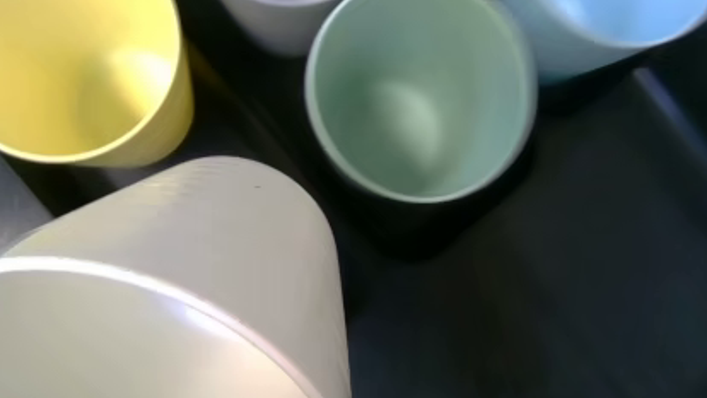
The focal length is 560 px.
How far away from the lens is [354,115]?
0.26 m

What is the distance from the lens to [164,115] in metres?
0.20

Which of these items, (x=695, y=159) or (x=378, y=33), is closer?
(x=378, y=33)

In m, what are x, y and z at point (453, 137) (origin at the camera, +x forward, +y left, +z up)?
(0.252, -0.044, 0.027)

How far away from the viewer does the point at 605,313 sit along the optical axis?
10.74 inches

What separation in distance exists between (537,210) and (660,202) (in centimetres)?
6.2

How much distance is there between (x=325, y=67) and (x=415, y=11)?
0.04 meters

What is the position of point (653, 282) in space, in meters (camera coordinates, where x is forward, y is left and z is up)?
(0.275, -0.148, -0.042)

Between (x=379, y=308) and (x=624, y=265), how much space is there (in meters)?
0.12

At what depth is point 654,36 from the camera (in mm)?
206

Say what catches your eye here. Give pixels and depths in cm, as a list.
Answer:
- yellow cup (58, 43): 22.3 cm
- green cup (420, 86): 25.5 cm

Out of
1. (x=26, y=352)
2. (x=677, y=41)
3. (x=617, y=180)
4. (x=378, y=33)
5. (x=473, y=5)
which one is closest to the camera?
(x=26, y=352)

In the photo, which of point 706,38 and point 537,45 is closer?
point 537,45

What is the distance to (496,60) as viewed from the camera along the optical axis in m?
0.20

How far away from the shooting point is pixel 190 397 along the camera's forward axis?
122 mm

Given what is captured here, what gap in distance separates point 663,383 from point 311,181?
0.20 m

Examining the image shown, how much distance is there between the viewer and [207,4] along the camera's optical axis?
0.28 metres

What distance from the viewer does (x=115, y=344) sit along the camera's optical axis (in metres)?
0.12
